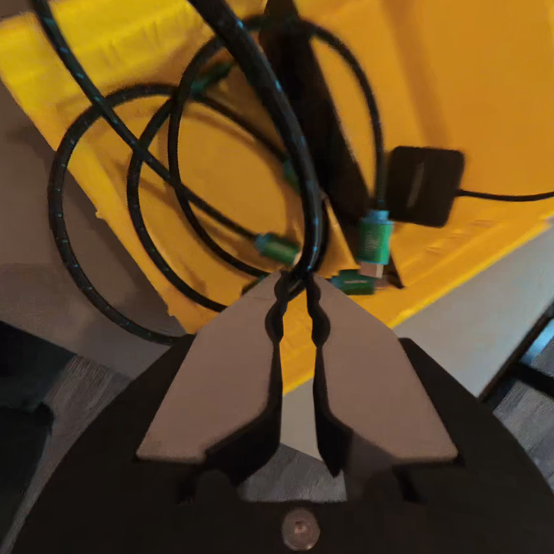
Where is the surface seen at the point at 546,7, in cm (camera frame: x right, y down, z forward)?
(16.0, -15.6, 19.5)

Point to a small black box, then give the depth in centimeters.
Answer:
(424,186), 26.6 centimeters

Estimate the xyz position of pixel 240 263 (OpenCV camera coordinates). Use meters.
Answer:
(-0.027, -0.007, 0.262)

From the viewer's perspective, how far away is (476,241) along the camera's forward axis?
0.791ft

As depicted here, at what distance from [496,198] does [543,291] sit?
211 millimetres

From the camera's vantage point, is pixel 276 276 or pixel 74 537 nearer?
pixel 74 537

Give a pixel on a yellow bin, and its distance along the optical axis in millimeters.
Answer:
(456, 43), 249 millimeters

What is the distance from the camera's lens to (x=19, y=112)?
0.775 ft

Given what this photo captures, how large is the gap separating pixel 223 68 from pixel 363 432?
9.94 inches

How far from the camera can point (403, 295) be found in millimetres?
224

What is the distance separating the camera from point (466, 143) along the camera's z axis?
0.912 ft

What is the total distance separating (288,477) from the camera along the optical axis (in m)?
1.267

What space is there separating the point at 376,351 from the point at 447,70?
27.6 centimetres

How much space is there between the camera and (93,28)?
0.161m

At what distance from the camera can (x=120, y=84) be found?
21.1 cm

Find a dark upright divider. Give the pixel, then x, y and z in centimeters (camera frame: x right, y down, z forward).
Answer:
[309, 119], at (2.4, -10.3, 22.9)

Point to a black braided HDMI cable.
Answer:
(213,9)

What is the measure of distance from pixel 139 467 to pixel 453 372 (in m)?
0.388

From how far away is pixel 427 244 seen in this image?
10.53 inches
